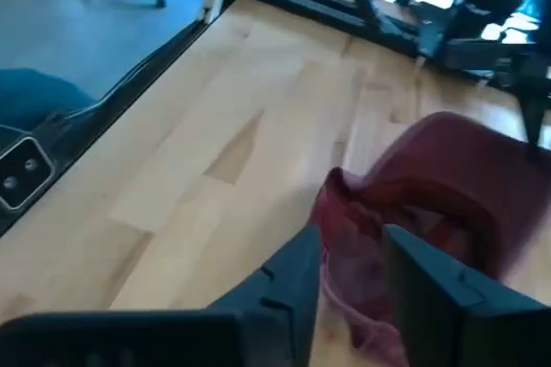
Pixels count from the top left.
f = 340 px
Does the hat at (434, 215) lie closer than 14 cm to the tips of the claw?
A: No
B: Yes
A
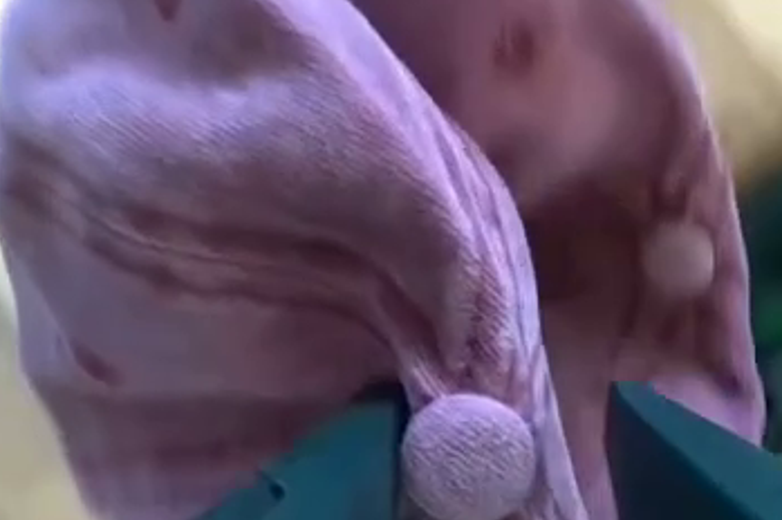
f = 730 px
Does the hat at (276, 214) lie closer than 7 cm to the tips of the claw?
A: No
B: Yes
B
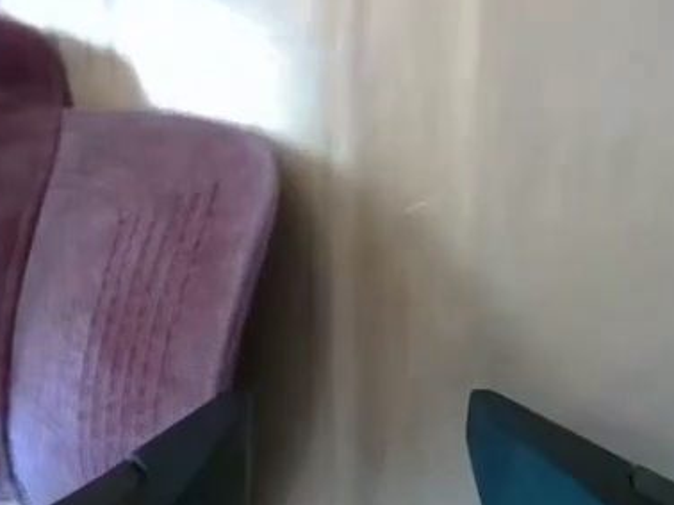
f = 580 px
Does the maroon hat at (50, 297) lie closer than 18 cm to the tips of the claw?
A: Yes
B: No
A
